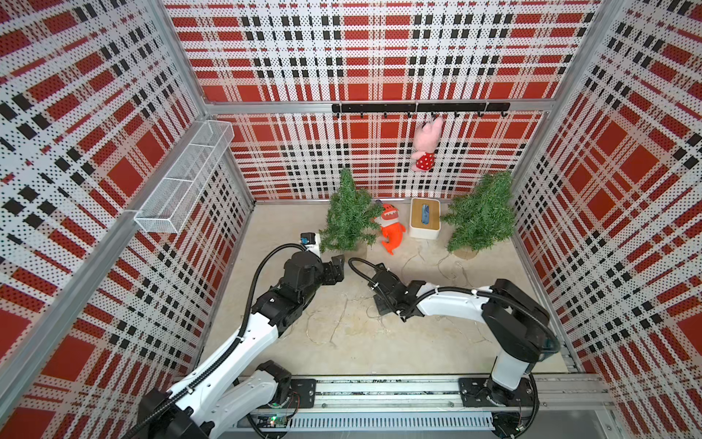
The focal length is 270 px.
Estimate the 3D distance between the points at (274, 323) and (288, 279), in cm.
9.3
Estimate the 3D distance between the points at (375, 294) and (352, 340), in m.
0.232
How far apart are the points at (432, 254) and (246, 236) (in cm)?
77.1
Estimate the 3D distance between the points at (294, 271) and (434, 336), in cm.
53.6
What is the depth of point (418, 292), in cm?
63.5
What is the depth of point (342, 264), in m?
0.751
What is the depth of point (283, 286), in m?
0.584
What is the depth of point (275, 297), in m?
0.566
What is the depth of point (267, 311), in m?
0.533
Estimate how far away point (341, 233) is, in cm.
82.0
